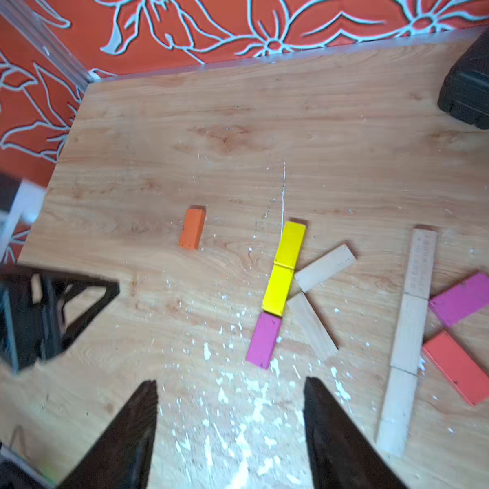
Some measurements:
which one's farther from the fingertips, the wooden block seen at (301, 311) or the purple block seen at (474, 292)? purple block
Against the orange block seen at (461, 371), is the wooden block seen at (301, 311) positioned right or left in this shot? left
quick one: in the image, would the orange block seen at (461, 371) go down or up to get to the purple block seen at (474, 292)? up
